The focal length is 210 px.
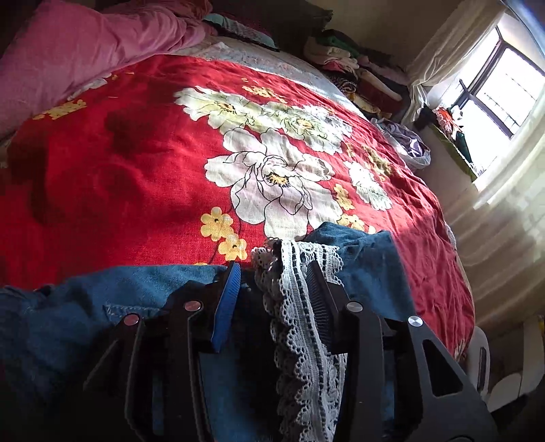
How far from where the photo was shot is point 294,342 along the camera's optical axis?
0.353 feet

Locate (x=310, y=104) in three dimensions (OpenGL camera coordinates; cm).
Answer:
(9.7, 28.6, -47.2)

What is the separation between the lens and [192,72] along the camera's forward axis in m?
0.323

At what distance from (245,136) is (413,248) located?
0.983 ft

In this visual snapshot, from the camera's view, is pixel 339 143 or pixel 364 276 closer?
pixel 364 276

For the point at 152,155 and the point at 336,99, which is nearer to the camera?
the point at 152,155

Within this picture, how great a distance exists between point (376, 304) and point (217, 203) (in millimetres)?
167

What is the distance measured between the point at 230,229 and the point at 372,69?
188.4 cm

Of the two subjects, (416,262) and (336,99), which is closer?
(416,262)

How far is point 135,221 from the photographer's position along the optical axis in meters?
0.134

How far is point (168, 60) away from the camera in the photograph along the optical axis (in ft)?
1.207

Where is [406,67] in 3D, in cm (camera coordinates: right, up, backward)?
(130.4, 144.6, -132.4)

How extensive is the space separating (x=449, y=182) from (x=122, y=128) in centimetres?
190.1

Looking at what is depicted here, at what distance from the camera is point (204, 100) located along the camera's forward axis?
0.242m

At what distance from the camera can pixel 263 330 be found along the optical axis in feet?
0.381

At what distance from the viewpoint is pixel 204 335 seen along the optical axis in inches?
2.51

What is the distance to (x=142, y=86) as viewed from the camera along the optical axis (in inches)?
9.45

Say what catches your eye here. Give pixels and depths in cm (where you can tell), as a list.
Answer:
- bed (136, 153): 15.8 cm
- pants (85, 306)
